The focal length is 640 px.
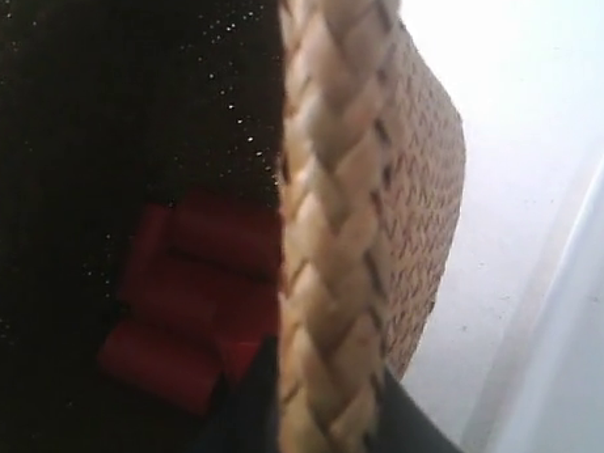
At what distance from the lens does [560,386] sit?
1.087 feet

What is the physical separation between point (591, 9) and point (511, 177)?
14.3 cm

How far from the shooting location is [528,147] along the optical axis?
0.40 meters

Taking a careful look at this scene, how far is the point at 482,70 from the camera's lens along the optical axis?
440mm

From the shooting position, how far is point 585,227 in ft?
1.21

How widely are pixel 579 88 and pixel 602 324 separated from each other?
0.520 feet

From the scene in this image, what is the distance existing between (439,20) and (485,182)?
0.472 ft

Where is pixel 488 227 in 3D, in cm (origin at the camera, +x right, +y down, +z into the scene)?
(11.1, 0.0, 38.4)

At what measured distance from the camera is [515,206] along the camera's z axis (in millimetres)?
386

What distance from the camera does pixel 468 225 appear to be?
1.270 ft

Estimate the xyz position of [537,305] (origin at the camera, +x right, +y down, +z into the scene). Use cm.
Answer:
(12.9, 4.3, 35.4)

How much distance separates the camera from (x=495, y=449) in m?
0.32

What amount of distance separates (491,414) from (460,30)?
10.62 inches

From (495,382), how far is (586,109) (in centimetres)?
18.5

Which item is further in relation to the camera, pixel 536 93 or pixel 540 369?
pixel 536 93

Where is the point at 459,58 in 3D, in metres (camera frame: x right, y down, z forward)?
(0.110, -0.118, 0.450)

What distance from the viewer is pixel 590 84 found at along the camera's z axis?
1.353 feet

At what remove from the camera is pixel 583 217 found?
0.37 metres

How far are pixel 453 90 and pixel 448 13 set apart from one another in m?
0.07
